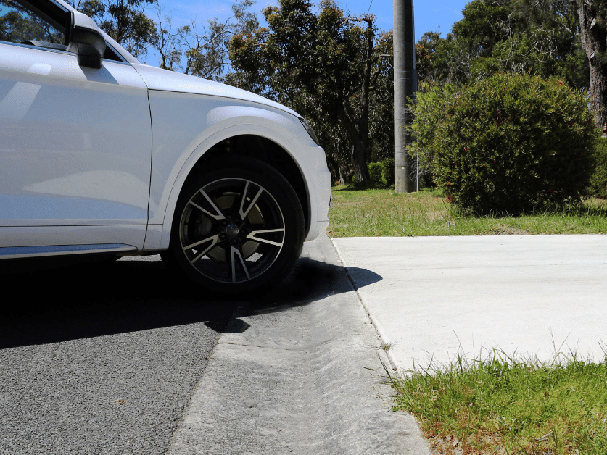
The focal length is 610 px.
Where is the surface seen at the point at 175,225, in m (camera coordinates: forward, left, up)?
(3.51, 0.73, 0.01)

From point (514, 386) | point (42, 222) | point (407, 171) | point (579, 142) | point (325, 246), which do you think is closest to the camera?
point (514, 386)

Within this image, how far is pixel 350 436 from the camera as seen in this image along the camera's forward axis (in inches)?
75.9

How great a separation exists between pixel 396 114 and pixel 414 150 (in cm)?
519

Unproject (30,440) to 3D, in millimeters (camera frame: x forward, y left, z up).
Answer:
(1935, 854, -669)

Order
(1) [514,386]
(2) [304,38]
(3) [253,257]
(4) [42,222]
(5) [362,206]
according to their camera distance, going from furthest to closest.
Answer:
(2) [304,38], (5) [362,206], (3) [253,257], (4) [42,222], (1) [514,386]

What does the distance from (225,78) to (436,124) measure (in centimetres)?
2409

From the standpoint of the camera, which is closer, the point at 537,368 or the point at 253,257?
the point at 537,368

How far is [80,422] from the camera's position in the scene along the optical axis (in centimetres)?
208

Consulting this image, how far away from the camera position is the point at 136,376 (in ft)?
8.19

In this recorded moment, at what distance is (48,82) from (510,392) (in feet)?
8.42

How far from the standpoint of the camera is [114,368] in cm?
258

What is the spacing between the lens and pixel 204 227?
3.67 m

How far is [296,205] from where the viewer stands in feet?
12.3

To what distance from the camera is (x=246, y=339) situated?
304 cm

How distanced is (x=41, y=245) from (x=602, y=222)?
611cm

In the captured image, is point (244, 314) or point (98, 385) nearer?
point (98, 385)

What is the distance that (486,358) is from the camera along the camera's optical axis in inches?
95.2

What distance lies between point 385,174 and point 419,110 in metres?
21.3

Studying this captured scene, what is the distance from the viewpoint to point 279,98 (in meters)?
27.9

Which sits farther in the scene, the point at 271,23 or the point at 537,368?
the point at 271,23

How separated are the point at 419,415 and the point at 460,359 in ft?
1.33

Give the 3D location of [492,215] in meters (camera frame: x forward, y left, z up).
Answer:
(8.07, -2.52, 0.16)
